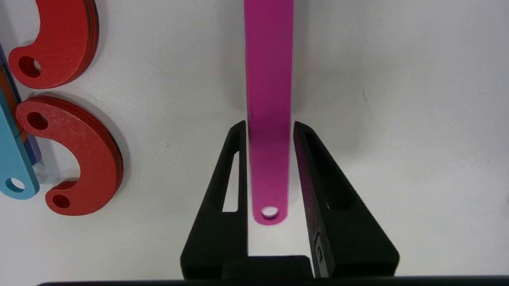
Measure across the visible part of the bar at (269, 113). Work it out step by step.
Physical span ≈ 1.9 cm
Edge pixels: (247, 113), (290, 113)
Span in the image = 290 - 247 = 43 px
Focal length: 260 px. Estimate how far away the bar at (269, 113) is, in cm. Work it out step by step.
Distance = focal length * physical span / span in the image = 260 * 1.9 / 43 = 11.5 cm
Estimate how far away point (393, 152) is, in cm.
13.9
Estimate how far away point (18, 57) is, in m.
0.11
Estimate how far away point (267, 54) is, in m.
0.10
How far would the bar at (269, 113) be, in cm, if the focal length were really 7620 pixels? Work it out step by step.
Distance = focal length * physical span / span in the image = 7620 * 1.9 / 43 = 336.7 cm
